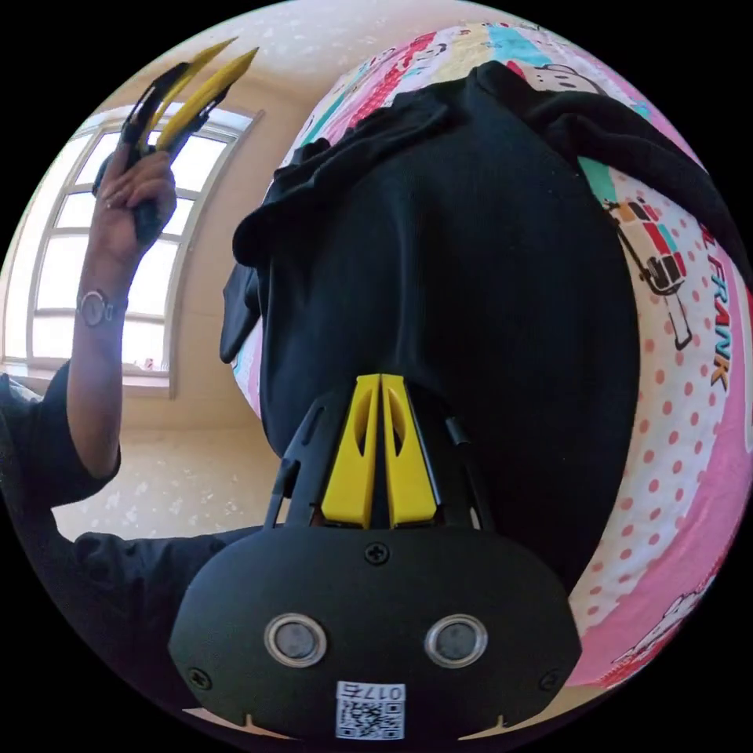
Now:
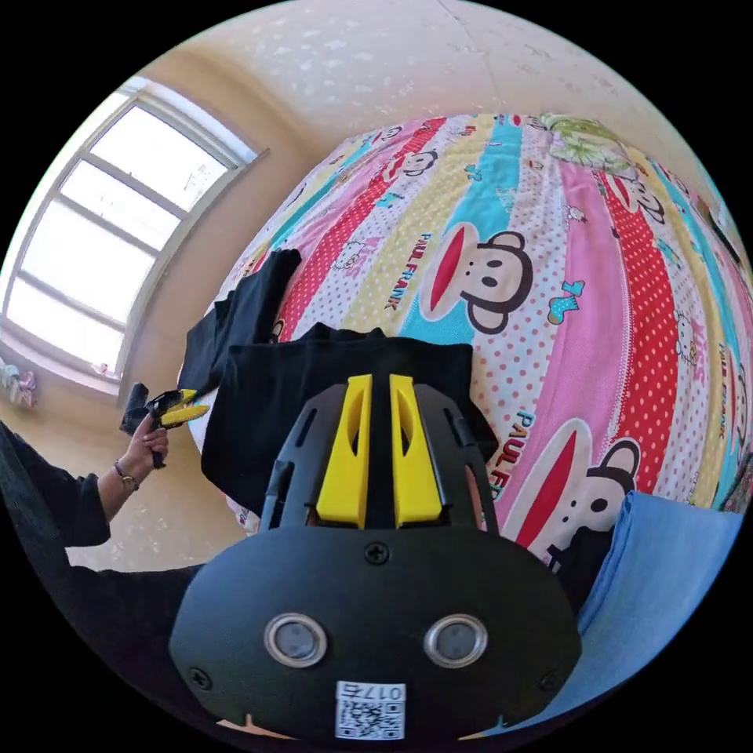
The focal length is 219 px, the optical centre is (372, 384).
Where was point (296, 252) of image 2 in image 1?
[322, 141]
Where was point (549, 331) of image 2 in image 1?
out of view
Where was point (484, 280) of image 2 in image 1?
out of view
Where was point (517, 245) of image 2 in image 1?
out of view
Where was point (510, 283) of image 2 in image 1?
out of view
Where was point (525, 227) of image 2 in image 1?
out of view
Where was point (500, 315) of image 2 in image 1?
out of view
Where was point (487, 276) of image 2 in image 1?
out of view
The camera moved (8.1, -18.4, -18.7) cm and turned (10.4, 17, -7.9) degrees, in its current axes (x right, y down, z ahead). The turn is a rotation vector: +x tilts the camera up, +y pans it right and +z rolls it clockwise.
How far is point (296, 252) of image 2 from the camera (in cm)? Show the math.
In image 1: (322, 141)
Lens distortion: too large to triangulate
Depth by eye ~ 62.9 cm
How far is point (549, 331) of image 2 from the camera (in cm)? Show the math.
In image 1: out of view, so can't triangulate
Depth by eye ~ 28.1 cm
